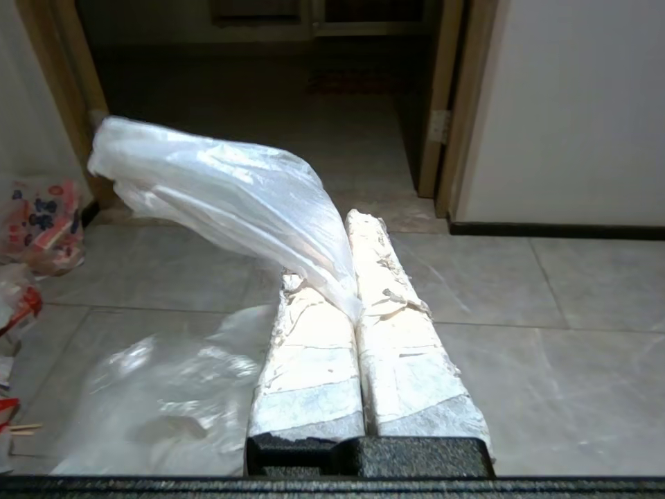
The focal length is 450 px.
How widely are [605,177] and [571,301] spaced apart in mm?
361

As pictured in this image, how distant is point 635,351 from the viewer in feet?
3.490

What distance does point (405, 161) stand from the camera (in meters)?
1.772

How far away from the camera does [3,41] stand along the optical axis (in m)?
1.087

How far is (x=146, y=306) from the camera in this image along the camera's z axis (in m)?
1.156

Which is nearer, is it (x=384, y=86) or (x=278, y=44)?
(x=384, y=86)

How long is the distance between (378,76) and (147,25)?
1.546m

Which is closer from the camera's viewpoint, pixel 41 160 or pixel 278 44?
pixel 41 160

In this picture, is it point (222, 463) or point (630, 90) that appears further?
point (630, 90)

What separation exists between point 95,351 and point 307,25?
7.945 feet

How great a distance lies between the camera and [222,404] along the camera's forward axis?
36.56 inches

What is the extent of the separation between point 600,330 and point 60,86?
1.586 meters

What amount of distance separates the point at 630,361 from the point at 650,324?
15.0 cm

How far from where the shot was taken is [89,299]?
3.846ft

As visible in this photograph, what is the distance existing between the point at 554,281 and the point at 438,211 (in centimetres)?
40.0

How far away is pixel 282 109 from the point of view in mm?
2182

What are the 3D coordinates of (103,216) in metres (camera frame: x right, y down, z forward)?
(-0.776, -0.110, 1.468)

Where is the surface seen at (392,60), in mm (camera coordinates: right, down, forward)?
(351, -1128, 2725)

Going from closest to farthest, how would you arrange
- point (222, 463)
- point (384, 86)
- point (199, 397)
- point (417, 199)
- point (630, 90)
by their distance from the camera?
1. point (222, 463)
2. point (199, 397)
3. point (630, 90)
4. point (417, 199)
5. point (384, 86)

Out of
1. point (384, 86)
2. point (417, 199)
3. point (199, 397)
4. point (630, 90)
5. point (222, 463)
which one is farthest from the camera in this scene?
point (384, 86)

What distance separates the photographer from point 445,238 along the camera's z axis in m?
1.384

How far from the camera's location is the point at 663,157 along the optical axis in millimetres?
1219

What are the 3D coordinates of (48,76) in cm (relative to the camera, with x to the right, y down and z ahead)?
(-80.3, -48.7, 121.2)
